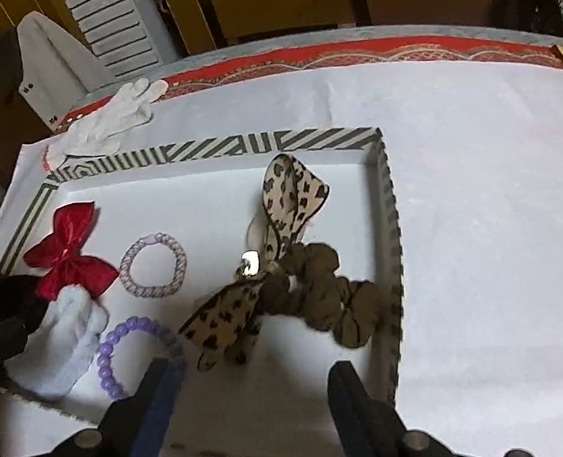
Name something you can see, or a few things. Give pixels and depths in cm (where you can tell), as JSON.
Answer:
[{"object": "white glove", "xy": [112, 118], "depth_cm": 42.8}, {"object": "red bow", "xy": [70, 254], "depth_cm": 27.7}, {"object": "pink braided band", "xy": [154, 263]}, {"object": "striped-rim tray", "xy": [388, 199], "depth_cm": 23.1}, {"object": "purple bead bracelet", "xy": [118, 350]}]

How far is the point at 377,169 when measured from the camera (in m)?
0.27

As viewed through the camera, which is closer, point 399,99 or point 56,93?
point 399,99

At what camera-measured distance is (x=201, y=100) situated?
0.42m

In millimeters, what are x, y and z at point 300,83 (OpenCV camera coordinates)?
(24, -165, 394)

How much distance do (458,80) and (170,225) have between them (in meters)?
0.34

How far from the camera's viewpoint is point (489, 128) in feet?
0.98

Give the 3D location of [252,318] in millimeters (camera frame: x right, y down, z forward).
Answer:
(-17, 54, 213)

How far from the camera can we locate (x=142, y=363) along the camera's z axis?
0.22 metres

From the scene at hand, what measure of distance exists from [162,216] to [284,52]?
294 mm

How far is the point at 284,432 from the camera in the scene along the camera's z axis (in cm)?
18.0

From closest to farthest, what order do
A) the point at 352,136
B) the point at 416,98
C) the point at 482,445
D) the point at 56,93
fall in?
the point at 482,445 < the point at 352,136 < the point at 416,98 < the point at 56,93

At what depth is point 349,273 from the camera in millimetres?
234

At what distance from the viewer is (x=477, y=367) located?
7.16 inches

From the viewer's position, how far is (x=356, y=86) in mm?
371

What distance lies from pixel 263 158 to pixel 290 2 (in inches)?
27.36

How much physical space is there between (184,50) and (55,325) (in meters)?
1.20

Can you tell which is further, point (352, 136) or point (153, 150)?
point (153, 150)
